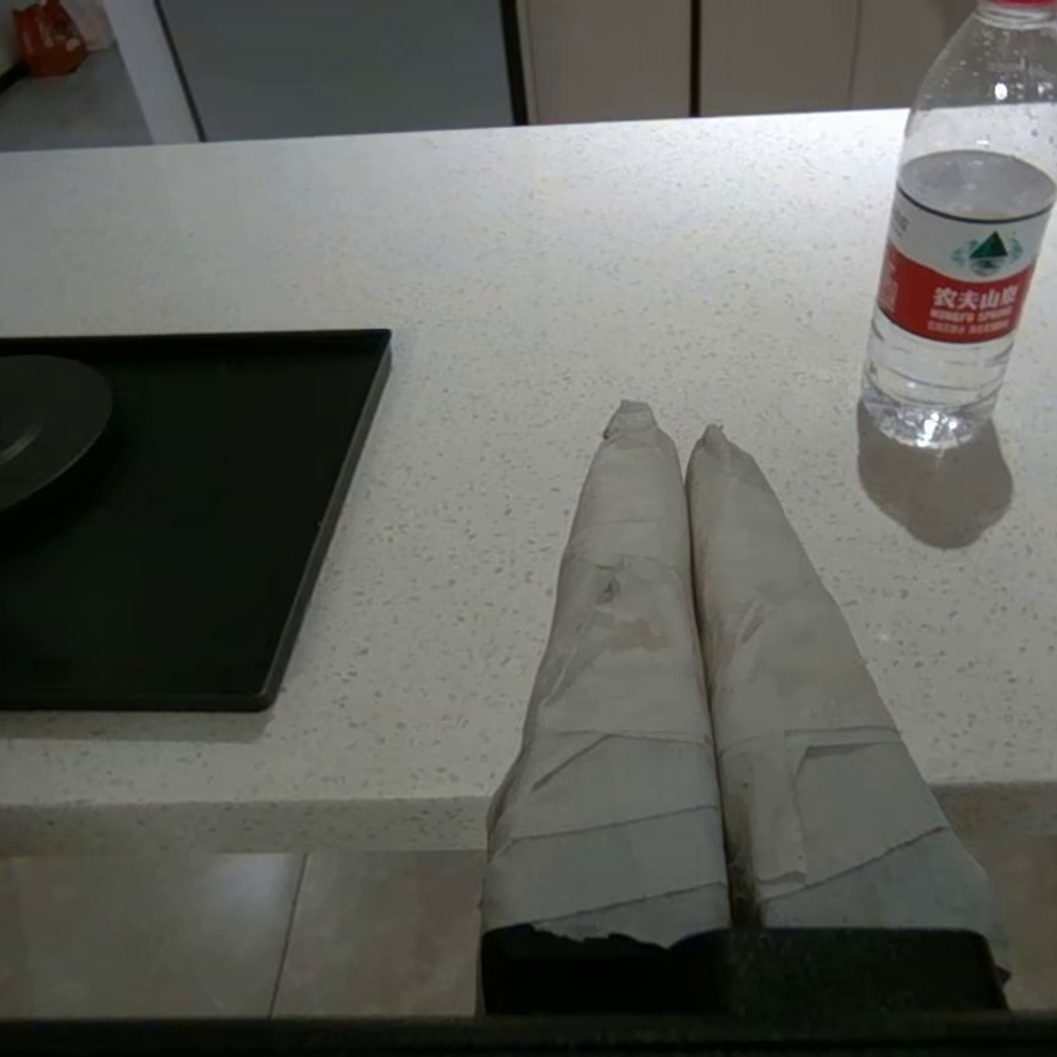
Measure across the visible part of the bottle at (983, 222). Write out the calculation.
True size ≈ 5.7 cm
Endpoints: (894, 201), (1041, 236)
Size in the image = √((1041 − 894)² + (236 − 201)²) = 151 px
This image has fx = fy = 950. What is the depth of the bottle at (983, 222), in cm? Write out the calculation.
Depth = focal length × true size / size in the image = 950 × 5.7 / 151 = 35.9 cm
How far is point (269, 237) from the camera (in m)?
0.611
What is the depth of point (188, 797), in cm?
33.0
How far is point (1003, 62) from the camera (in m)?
0.328
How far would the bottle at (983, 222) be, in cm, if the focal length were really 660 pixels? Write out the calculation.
Depth = focal length × true size / size in the image = 660 × 5.7 / 151 = 24.9 cm
